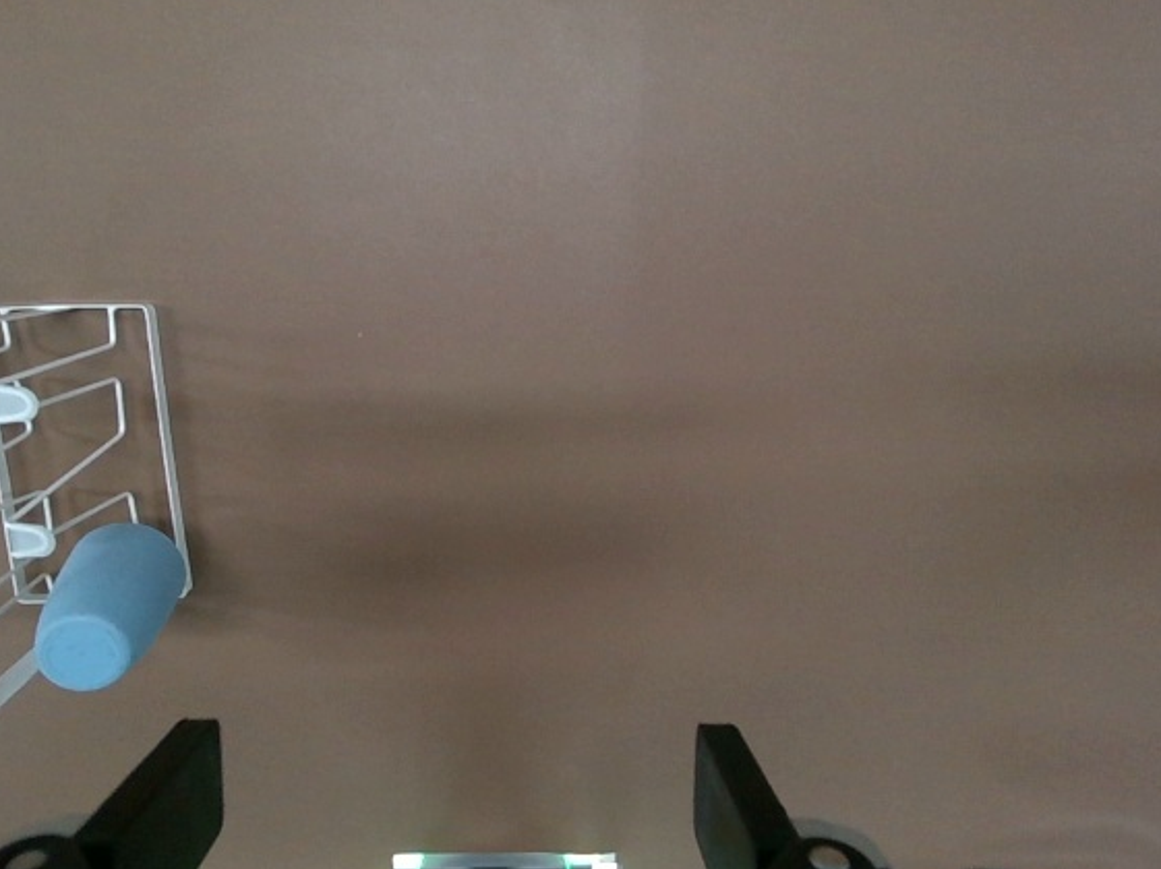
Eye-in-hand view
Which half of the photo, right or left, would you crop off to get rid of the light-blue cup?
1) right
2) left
2
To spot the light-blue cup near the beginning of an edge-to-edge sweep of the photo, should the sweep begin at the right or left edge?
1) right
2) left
2
